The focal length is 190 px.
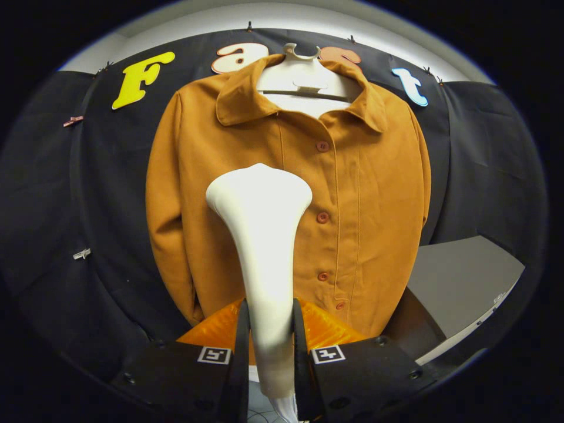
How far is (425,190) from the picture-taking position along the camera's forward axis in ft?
0.823

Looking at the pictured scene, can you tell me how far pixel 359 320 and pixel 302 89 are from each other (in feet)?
1.447

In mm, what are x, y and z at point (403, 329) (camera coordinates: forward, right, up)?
(240, 240, -253)

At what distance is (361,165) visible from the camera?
0.234 metres

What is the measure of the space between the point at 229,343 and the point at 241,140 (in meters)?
0.225

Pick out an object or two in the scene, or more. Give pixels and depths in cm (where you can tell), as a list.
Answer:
- button placket (323,217): 24.0 cm
- shirt (378,204): 24.6 cm
- grey table (462,275)
- garment steamer (262,235): 13.4 cm
- white hanger (302,76)

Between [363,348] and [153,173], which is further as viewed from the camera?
[153,173]

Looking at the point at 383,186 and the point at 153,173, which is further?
the point at 383,186

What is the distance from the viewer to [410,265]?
0.853 feet

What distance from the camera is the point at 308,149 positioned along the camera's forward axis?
0.220 meters

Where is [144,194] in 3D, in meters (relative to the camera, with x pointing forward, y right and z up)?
(0.590, -0.517, 0.080)

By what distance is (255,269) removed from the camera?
4.99 inches

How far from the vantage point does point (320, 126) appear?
7.91 inches

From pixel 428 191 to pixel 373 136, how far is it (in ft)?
0.475

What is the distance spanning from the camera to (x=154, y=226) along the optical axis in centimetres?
20.6

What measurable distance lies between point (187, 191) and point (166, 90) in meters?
0.670

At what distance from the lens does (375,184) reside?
241 mm
